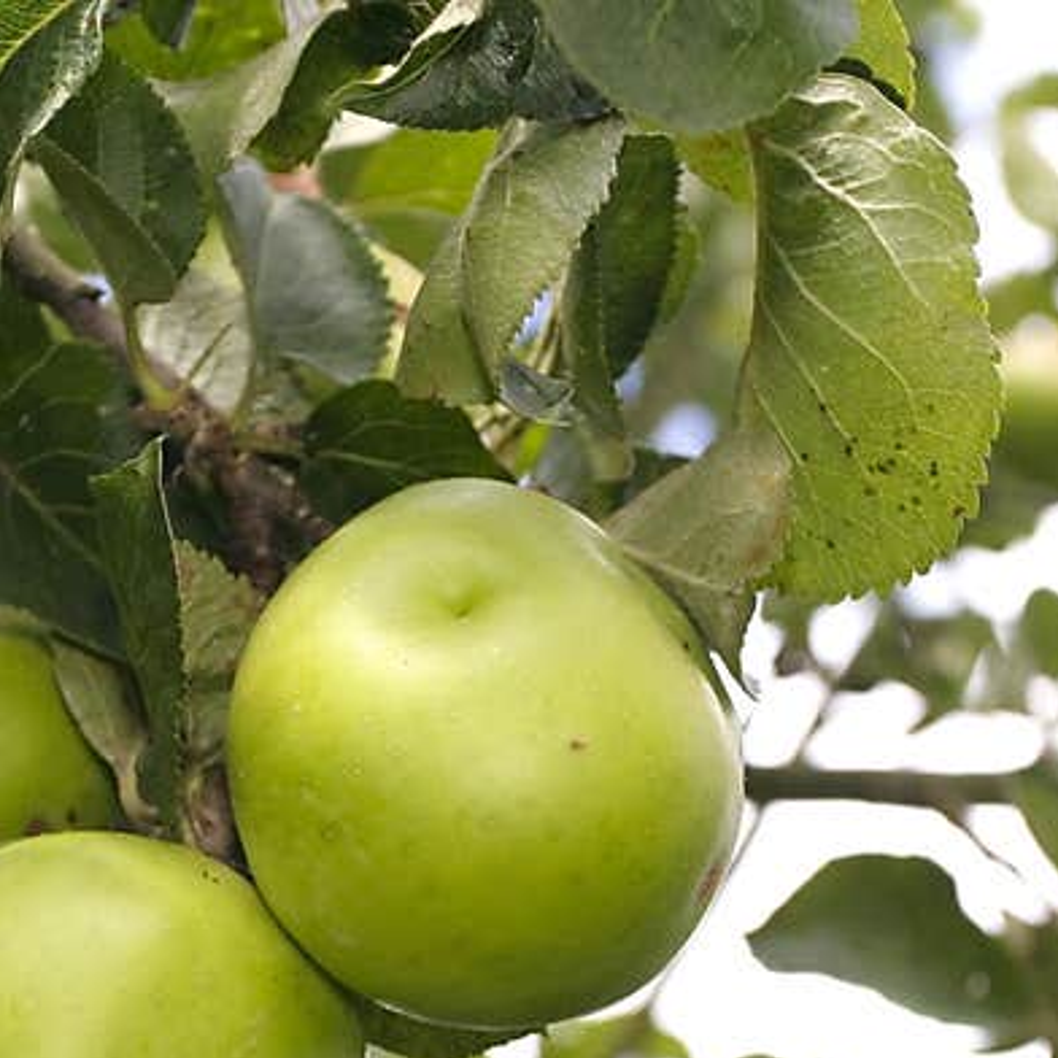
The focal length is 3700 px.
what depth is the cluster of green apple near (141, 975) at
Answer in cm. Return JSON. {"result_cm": 47.1}
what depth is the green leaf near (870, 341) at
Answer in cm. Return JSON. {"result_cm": 48.4}
